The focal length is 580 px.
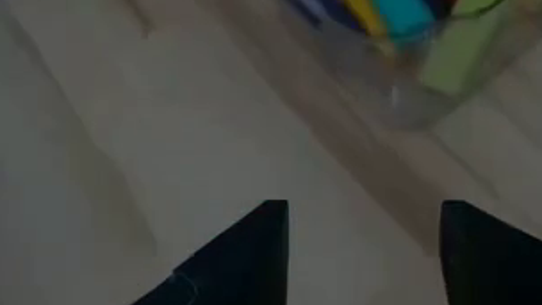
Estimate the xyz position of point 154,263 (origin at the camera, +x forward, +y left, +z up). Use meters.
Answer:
(0.340, 0.066, -0.063)

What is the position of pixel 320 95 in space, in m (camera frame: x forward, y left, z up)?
(0.357, -0.031, 0.035)

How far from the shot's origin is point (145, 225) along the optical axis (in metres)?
0.35

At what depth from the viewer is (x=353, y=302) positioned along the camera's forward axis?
11.77 inches

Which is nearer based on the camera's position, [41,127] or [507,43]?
[507,43]

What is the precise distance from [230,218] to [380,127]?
10.2 centimetres

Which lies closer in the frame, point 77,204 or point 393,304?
point 393,304

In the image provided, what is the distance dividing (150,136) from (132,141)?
1.3 cm

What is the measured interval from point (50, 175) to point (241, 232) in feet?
1.07

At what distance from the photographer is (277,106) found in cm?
36.2

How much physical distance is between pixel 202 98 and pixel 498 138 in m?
0.18

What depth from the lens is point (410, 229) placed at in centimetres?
30.7

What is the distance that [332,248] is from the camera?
31.4cm

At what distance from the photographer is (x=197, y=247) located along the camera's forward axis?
13.26 inches

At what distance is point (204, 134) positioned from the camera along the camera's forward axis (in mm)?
368

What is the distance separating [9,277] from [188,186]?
12.0cm

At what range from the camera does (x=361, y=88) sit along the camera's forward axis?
1.152 feet

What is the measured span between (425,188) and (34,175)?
25.0 cm

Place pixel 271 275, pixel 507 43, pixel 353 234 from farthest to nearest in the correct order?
pixel 507 43, pixel 353 234, pixel 271 275

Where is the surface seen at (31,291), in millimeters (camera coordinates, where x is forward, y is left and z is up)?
(355, 140, -81)

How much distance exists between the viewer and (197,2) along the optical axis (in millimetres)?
418

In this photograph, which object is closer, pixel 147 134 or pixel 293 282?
pixel 293 282

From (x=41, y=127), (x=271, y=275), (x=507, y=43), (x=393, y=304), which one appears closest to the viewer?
(x=271, y=275)
